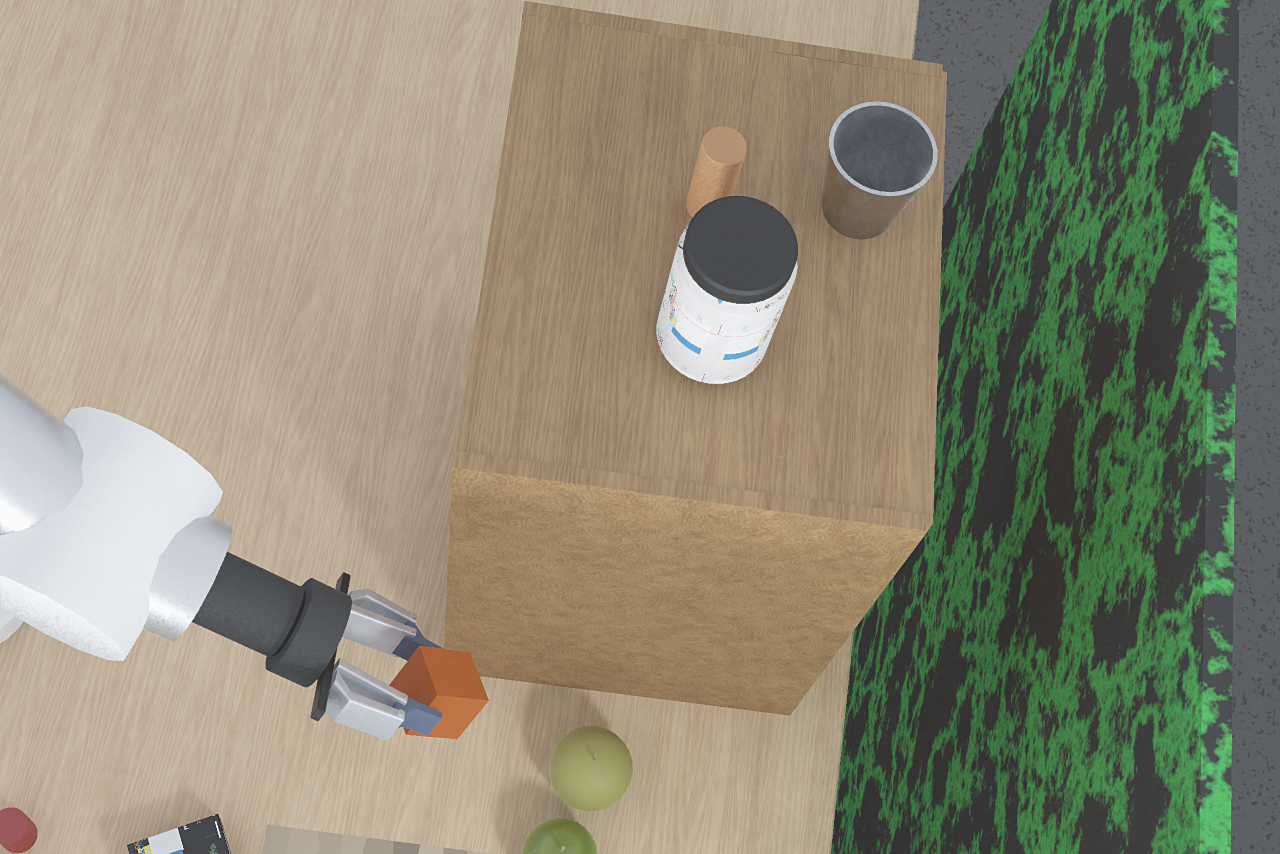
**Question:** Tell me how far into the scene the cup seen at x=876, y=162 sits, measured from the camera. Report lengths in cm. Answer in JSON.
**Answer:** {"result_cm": 124}

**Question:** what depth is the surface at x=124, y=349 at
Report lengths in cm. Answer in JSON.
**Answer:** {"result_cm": 165}

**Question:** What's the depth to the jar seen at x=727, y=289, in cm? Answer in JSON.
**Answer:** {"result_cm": 107}

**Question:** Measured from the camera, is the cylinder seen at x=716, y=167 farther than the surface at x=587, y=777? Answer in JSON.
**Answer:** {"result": false}

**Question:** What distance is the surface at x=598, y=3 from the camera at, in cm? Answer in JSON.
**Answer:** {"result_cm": 187}

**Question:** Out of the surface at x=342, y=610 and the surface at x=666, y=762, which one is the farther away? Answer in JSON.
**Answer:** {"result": "surface at x=666, y=762"}

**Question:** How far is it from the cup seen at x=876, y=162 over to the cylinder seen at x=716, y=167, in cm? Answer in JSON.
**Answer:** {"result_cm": 14}

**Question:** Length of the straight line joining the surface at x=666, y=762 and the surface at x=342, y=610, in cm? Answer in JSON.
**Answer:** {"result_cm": 51}

